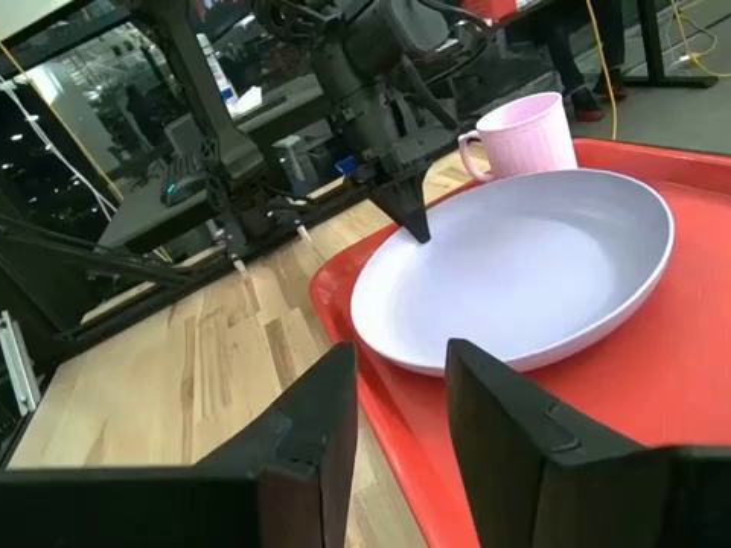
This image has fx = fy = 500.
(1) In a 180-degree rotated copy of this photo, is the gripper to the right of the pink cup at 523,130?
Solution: yes
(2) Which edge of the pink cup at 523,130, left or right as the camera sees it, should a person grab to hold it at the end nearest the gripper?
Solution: left
